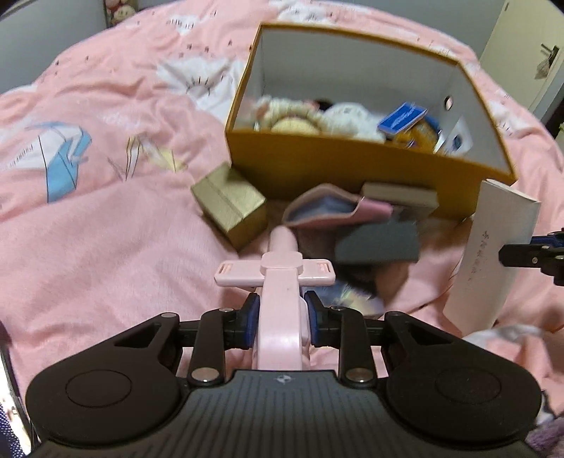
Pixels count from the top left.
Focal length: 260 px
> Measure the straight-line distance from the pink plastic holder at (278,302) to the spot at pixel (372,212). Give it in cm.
about 13.2 cm
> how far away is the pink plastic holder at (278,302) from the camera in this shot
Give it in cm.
about 12.1 cm
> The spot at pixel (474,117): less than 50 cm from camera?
yes
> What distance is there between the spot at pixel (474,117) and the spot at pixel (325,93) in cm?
about 23.1 cm
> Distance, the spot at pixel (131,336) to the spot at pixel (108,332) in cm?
about 8.9 cm
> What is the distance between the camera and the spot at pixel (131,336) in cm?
about 7.5 cm
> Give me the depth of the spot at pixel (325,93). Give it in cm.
about 36.9 cm
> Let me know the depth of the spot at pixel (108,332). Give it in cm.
about 13.4 cm
